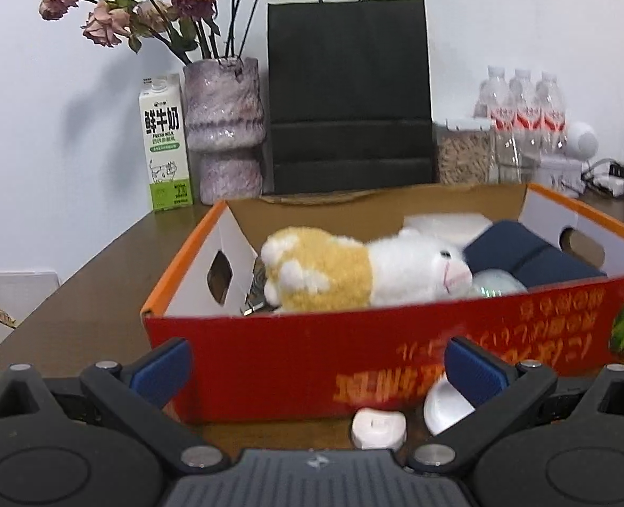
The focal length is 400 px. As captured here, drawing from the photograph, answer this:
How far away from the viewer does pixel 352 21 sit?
540 millimetres

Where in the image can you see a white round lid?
[445, 405]

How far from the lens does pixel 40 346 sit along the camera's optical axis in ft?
0.898

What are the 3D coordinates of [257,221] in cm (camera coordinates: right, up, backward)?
(-5.5, 3.2, -39.2)

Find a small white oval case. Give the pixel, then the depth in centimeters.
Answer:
[379,427], 18.2 centimeters

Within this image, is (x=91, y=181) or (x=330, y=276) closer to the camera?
(x=330, y=276)

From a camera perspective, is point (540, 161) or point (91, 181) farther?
point (91, 181)

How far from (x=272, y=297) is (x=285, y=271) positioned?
0.057 meters

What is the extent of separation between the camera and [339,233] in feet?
1.312

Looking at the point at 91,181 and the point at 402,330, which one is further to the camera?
the point at 91,181

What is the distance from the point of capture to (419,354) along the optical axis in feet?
0.598

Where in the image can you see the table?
(99, 280)

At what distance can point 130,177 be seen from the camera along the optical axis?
0.745 metres

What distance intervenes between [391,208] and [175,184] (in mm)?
414

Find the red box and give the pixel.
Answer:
(376, 355)

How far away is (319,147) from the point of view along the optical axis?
60.8 cm

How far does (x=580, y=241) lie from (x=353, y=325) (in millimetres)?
256

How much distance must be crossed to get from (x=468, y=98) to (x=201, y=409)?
710mm

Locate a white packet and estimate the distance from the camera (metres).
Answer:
[445,224], 0.357 metres

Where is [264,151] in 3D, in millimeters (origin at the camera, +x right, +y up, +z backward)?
(-83, 176, -668)

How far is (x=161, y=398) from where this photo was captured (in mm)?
117

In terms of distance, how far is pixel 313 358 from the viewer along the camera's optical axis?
180 mm
